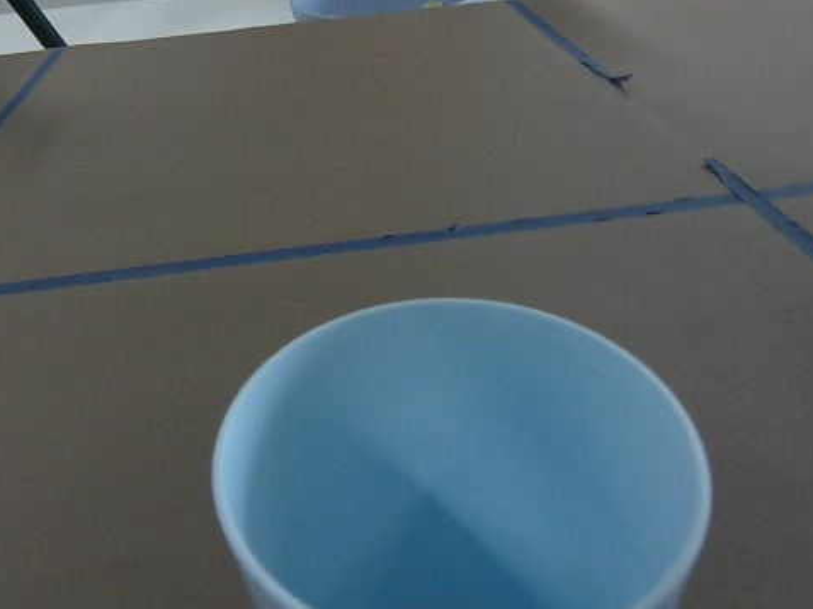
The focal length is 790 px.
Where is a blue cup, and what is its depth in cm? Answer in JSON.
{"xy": [432, 455], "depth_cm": 17.4}
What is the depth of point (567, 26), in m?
0.587
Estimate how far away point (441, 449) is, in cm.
17.4
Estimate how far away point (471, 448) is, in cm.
17.2
